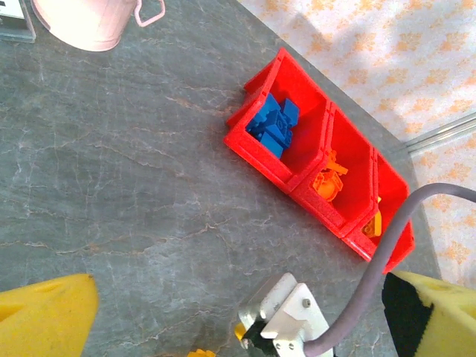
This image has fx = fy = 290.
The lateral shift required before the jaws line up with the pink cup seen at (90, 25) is 15.0 centimetres left.
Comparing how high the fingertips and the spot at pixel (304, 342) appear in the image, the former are higher.
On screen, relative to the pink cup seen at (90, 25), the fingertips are lower.
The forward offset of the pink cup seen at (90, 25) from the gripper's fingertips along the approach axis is 25.7 centimetres.
